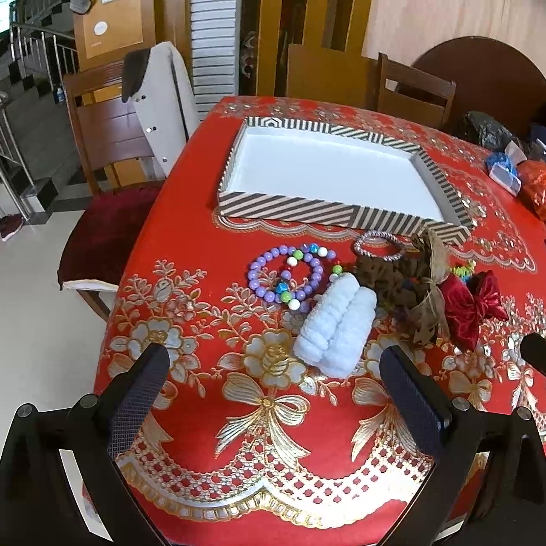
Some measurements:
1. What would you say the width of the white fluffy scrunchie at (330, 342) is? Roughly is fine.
2 in
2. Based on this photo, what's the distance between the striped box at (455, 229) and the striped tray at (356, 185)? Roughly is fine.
6 in
